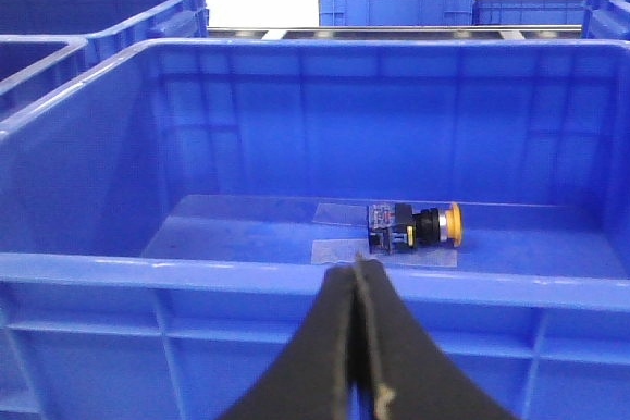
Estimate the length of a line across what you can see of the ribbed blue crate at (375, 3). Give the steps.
Physical span ≈ 43.1 cm
Opposite edges: (319, 4), (473, 2)
Apparent span = √((473 − 319)² + (4 − 2)²) = 154 px
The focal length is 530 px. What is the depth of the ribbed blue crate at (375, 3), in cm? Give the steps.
Depth = focal length × physical span ÷ apparent span = 530 × 43.1 ÷ 154 = 148.3 cm
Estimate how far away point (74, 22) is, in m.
0.833
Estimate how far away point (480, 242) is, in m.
0.476
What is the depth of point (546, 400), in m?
0.208
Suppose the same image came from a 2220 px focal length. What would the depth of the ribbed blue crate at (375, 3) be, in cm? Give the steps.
Depth = focal length × physical span ÷ apparent span = 2220 × 43.1 ÷ 154 = 621.3 cm
